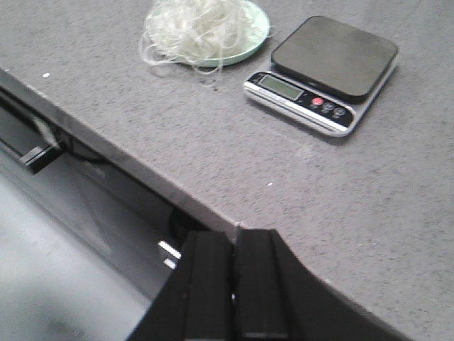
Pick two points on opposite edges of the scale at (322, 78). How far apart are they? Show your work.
Real size ≈ 14.3 cm
Edge pixels: (276, 47), (375, 97)
Apparent size = √((375 - 276)² + (97 - 47)²) = 111 px
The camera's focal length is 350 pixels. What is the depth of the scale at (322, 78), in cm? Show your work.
Distance = focal length × real size / apparent size = 350 × 14.3 / 111 = 45.1 cm
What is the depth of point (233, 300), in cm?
8.8
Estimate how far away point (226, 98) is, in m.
0.46
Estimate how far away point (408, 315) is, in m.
0.30
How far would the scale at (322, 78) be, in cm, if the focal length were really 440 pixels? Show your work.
Distance = focal length × real size / apparent size = 440 × 14.3 / 111 = 56.7 cm
